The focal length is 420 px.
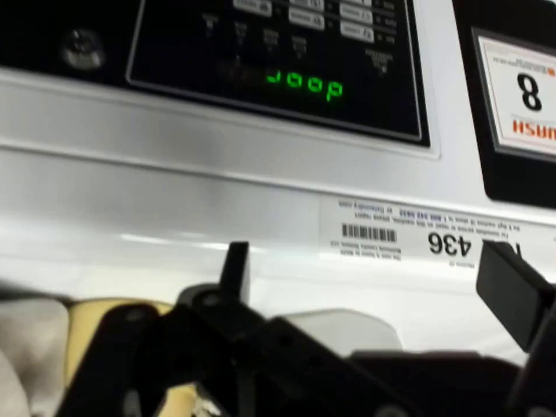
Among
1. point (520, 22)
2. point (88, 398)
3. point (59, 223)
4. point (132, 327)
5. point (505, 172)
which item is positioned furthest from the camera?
point (520, 22)

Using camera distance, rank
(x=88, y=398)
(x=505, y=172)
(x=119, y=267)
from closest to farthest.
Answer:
(x=88, y=398) → (x=119, y=267) → (x=505, y=172)

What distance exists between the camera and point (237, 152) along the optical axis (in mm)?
210

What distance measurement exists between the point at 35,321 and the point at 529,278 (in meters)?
0.222

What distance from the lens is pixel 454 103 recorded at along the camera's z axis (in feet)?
0.862

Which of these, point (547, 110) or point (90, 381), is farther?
point (547, 110)

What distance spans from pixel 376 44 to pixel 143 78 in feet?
0.464

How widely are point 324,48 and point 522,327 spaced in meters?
0.181

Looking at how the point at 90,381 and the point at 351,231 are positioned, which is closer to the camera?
the point at 90,381

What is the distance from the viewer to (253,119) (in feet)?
0.715

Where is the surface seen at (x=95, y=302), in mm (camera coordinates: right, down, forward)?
(-102, 53, 238)

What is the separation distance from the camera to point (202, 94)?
0.215 meters

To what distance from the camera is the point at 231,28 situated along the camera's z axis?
0.233 meters

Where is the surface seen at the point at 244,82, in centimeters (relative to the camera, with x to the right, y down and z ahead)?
(-1.8, -6.6, 22.4)

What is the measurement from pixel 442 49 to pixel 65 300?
0.276 m

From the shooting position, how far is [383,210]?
0.736ft

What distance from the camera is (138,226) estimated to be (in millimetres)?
190

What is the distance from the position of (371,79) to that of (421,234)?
0.313ft

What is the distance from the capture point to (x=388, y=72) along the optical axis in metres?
0.255

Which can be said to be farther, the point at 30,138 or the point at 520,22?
the point at 520,22

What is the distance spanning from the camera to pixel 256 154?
0.213 metres

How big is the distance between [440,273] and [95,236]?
6.73 inches

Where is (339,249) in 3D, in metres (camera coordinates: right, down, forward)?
(0.031, 0.021, 0.211)
